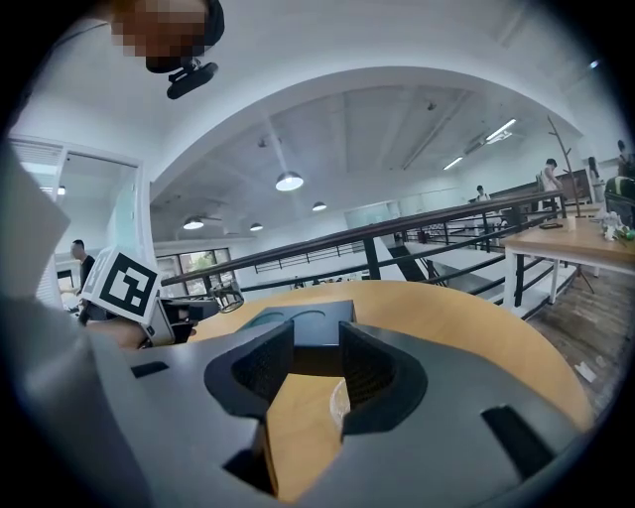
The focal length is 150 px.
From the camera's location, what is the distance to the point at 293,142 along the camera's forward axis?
3094 millimetres

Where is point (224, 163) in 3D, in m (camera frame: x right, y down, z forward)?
(-2.211, -2.100, 2.924)

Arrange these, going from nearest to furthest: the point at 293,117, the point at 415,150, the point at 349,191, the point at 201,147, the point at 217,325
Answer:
the point at 217,325
the point at 201,147
the point at 293,117
the point at 415,150
the point at 349,191

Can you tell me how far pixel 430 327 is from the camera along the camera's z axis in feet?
0.789

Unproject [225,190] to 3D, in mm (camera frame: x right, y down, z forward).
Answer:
(-2902, -1908, 4108)

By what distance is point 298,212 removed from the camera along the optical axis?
6.389 m

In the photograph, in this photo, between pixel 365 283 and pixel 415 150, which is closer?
pixel 365 283

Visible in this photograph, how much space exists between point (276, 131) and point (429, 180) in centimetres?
628.0

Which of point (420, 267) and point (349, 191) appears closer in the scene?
point (420, 267)

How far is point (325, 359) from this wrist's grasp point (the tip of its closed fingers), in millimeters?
144

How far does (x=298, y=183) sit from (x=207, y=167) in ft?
7.774

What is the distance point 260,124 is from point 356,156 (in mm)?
3167

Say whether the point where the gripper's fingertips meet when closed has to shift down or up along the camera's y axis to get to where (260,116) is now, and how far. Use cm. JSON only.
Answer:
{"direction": "up", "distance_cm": 119.0}

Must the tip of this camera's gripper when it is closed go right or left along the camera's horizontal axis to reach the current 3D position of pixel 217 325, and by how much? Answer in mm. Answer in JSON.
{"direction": "left", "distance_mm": 373}

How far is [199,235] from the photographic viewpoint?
13.941 feet

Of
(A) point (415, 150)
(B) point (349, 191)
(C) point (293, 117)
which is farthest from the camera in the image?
(B) point (349, 191)

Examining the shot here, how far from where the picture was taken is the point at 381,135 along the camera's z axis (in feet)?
10.856

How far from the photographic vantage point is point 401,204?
5826 millimetres

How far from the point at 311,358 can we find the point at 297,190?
6.174 m

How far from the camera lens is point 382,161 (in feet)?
15.510

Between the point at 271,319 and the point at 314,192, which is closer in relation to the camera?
the point at 271,319

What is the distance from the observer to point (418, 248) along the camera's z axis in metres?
4.420

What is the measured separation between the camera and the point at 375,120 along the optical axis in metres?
2.735

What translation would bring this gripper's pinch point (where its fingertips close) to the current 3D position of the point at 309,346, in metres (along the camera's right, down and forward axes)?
(-0.006, 0.090, 0.095)

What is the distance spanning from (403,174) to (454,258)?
4.104m

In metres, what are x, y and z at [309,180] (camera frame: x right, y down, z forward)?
(-0.319, -2.615, 5.173)

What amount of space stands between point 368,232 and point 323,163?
4.404 m
